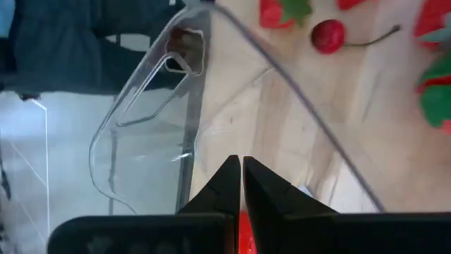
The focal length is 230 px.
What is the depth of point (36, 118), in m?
2.880
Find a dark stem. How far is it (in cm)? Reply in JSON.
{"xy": [397, 28], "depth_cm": 14.3}
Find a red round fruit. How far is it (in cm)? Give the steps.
Position in the image: (329, 30)
Edges: (321, 22), (336, 51)
Apparent size = √((336 - 321)² + (51 - 22)²) = 33 px
Actual size ≈ 2.2 cm
Distance from the camera = focal length · actual size / apparent size = 230 · 2.2 / 33 = 15.3 cm
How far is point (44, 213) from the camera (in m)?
3.128
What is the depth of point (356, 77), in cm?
15.9
